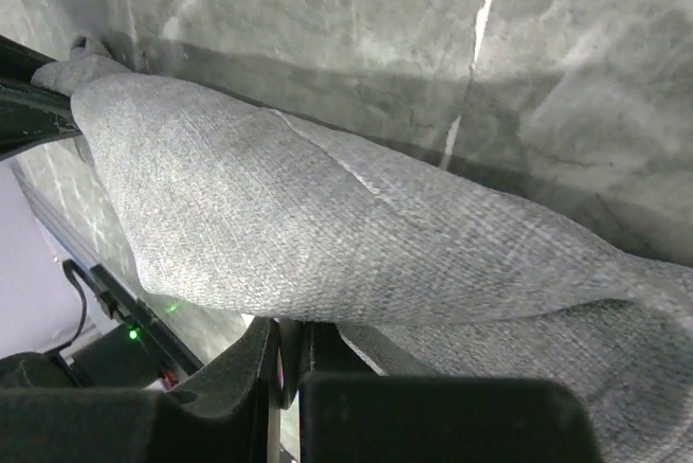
The image puts the grey napkin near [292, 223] at a depth of 10.5 cm.
